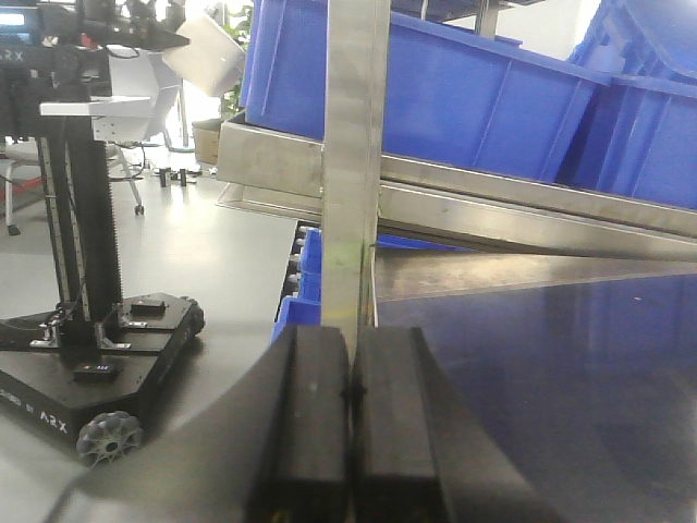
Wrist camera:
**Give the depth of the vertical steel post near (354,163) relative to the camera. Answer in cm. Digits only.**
57.9

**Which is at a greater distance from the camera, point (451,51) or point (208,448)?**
point (451,51)

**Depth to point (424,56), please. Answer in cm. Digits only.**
66.2

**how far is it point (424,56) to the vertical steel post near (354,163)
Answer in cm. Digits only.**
18.7

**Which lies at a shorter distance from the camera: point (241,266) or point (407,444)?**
point (407,444)

